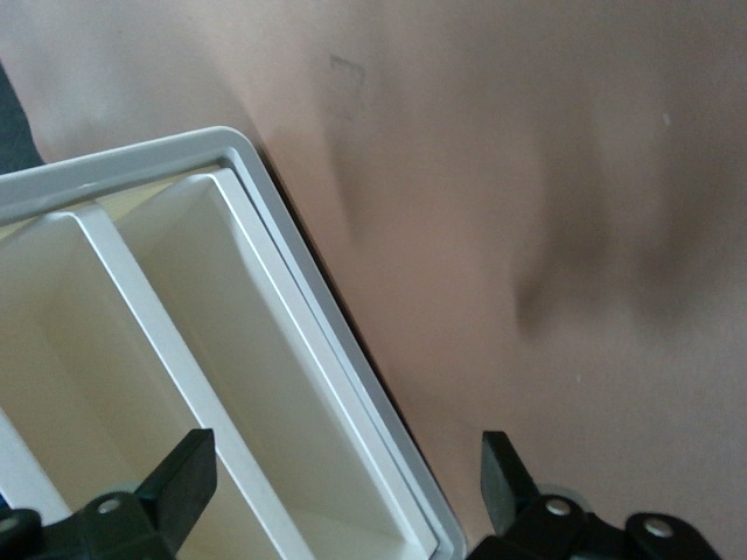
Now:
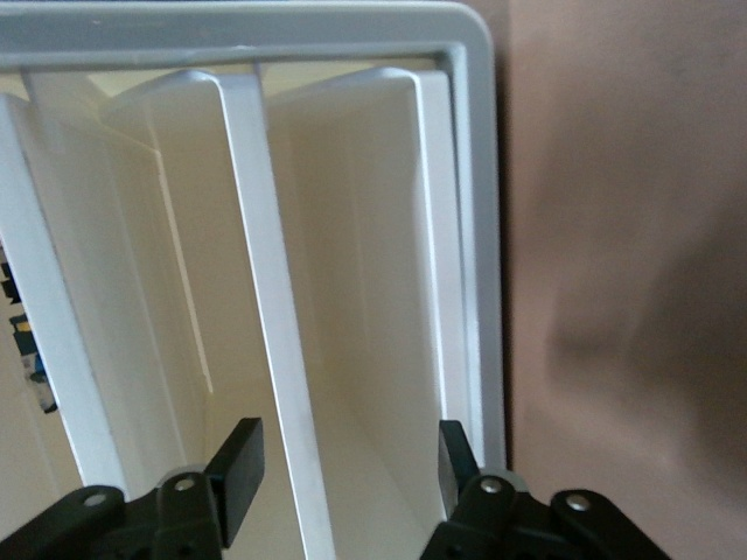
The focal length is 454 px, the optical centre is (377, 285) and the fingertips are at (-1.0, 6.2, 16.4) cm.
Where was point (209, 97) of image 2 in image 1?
[70, 227]
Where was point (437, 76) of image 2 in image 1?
[225, 171]
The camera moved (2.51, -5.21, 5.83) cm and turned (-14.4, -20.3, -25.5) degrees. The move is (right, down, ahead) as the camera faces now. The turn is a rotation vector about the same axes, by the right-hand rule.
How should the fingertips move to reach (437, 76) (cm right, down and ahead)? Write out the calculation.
Match in image 1: (225, 171)
Lens distortion: small
Corrected for the turn = (225, 171) rotated by (14.4, 20.3, 25.5) degrees = (474, 23)
Shift in y = 23 - 76 = -53 px
Pixels from centre = 23 - 285 = -262 px
Depth = (focal length * move down - pixels from centre * move ahead) / shift = (454 * (-5.21) - (-262) * 5.83) / (-53) = (-2365.34 - (-1527.46)) / (-53) = -837.88 / (-53) = 15.8 cm
Right of the camera = (x - centre x) * depth / focal length = (437 - 377) * 15.8 / 454 = 2.1 cm
Down from the camera = (y - centre y) * depth / focal length = (76 - 285) * 15.8 / 454 = -7.3 cm
From the fingertips = (right, down, depth) - fingertips = (2.1, -7.3, 15.8) - (-1.0, 6.2, 16.4) = (3.1, -13.5, -0.6) cm
Would the fingertips close on that exact spot? no
